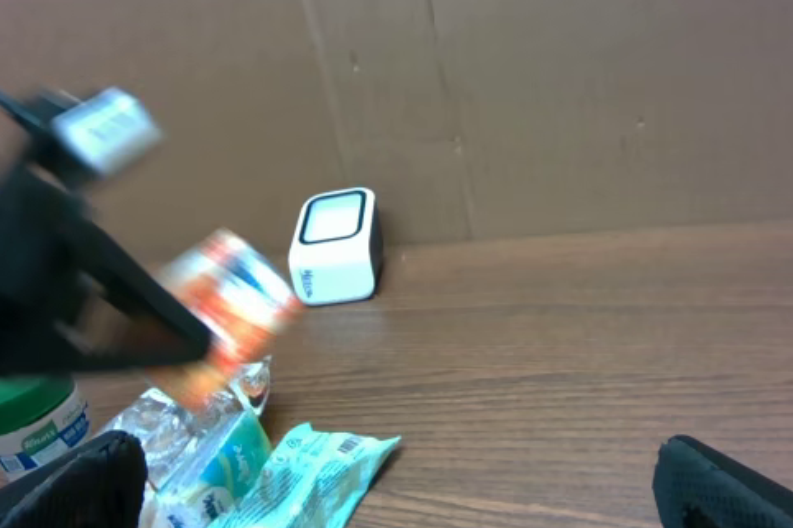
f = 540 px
After a horizontal mirror of the image, is the teal packet at (288, 518) found to the left or right of the green-lidded jar? left
If someone wants to set a spoon beside the green-lidded jar on the side opposite the gripper, which side, left or right, in the camera's view should they use? left
If you index the photo as a matrix with rows counted from the top, does the teal packet at (288, 518) sit in an earlier row than the green-lidded jar? no
Picture a shutter sliding down over the image from the top. Which gets covered first: the green-lidded jar or the teal packet at (288, 518)? the green-lidded jar
